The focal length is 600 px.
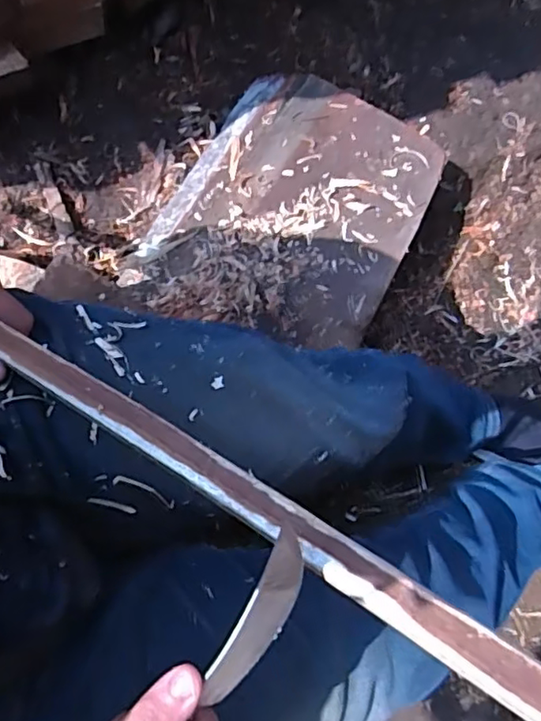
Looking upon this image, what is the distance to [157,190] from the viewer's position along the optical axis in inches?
35.02

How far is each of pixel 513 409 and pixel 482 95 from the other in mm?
545

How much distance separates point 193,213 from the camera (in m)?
0.804

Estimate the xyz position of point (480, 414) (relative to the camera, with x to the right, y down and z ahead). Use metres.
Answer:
(0.289, 0.072, 0.854)

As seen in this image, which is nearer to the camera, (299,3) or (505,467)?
(505,467)

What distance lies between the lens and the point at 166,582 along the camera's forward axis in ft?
1.452

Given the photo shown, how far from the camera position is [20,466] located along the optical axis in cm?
36.3

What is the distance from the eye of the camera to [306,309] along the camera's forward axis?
0.792 m

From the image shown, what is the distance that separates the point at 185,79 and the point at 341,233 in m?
0.370

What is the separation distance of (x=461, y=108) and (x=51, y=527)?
0.956m

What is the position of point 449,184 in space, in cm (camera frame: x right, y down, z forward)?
(29.4, -29.1, 98.2)

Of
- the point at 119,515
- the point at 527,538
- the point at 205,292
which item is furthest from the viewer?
the point at 205,292

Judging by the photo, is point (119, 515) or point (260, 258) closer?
point (119, 515)

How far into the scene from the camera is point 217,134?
0.901 metres

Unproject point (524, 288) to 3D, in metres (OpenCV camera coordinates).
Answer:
(0.442, -0.128, 1.062)

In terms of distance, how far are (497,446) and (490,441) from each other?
1.2 cm

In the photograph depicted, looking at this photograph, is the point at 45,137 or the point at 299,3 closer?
the point at 45,137

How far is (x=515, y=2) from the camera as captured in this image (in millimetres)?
1066

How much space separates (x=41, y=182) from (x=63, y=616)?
670 mm

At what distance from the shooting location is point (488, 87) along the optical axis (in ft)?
3.388

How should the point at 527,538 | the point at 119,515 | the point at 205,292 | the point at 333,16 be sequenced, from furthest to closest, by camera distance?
the point at 333,16
the point at 205,292
the point at 527,538
the point at 119,515

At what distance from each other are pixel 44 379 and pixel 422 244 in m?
0.798

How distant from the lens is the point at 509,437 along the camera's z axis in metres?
0.893
